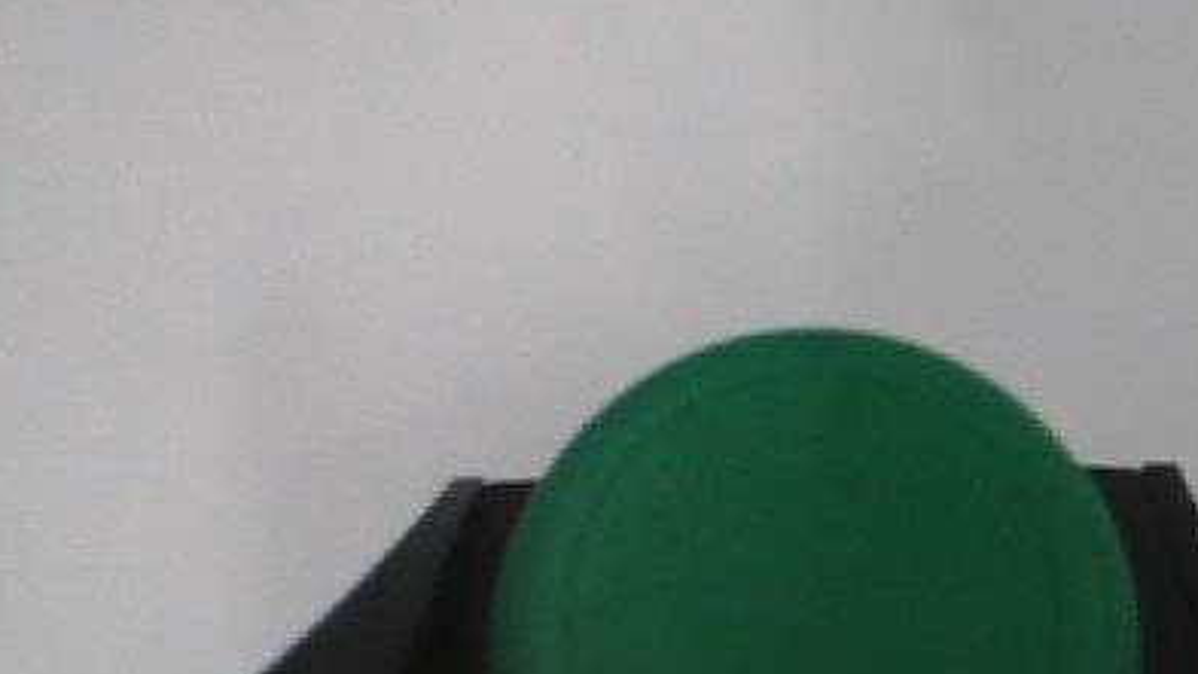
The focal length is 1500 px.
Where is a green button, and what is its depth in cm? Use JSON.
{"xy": [818, 617], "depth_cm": 8.1}
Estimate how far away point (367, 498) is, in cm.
16.8
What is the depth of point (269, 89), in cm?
19.1
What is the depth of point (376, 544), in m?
0.166
